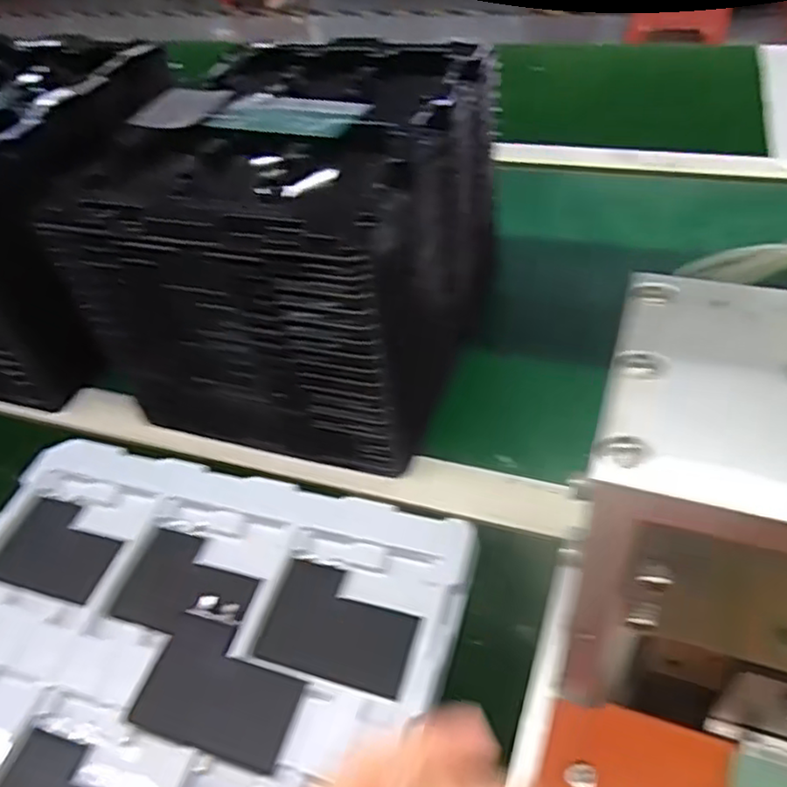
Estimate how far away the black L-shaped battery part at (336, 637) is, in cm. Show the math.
Endpoints: (269, 609), (409, 654)
Actual span ≈ 8.6 cm
Apparent span = √((409 - 269)² + (654 - 609)²) = 147 px
Focal length ≈ 680 px
Distance from the camera = focal length · actual span / apparent span = 680 · 8.6 / 147 = 39.8 cm
